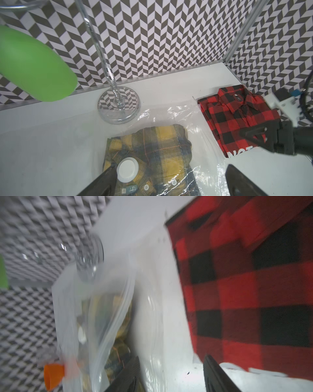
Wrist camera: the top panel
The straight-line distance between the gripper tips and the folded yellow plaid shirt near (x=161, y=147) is 213 millimeters.
